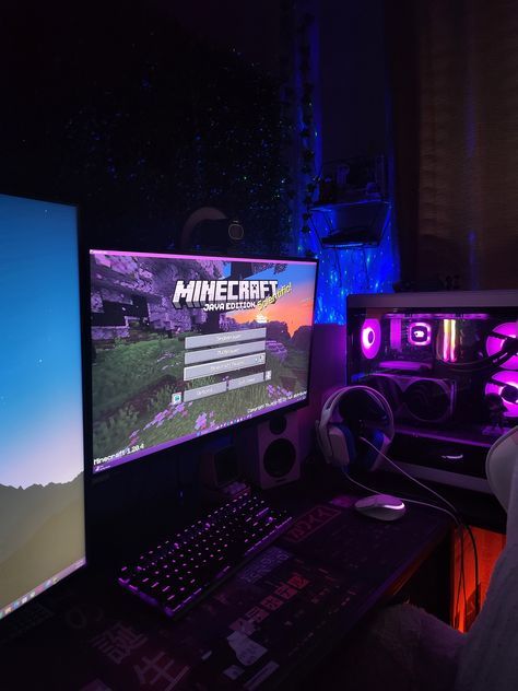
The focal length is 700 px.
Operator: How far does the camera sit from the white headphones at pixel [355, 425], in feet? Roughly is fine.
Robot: 5
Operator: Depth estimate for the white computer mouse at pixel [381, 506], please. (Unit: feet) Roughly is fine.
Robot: 5
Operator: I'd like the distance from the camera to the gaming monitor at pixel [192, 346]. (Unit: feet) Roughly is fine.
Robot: 4
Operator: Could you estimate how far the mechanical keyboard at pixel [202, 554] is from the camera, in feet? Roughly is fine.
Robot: 4
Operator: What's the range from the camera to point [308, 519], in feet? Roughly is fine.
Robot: 5
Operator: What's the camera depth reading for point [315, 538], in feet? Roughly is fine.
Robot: 4
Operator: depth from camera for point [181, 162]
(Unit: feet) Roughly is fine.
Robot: 5
